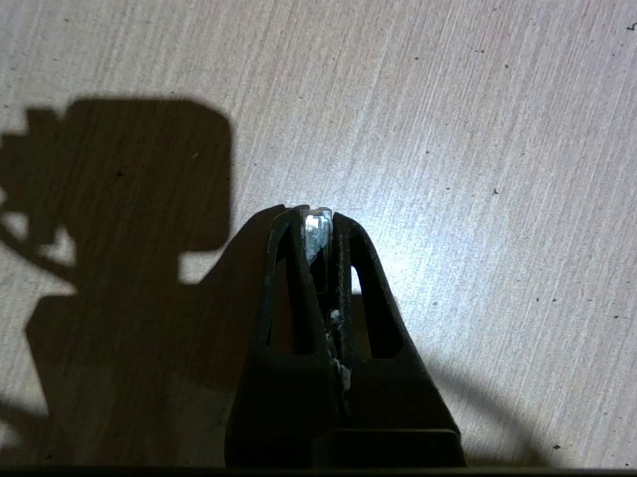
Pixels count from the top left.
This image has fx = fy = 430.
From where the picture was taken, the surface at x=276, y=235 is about 11.9 cm away.
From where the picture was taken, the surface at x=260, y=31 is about 13.6 cm away.
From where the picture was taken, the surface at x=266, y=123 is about 13.8 cm away.
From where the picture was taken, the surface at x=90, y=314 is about 13.3 cm away.
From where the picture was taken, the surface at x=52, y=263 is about 13.1 cm away.
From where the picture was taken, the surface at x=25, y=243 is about 13.0 cm away.
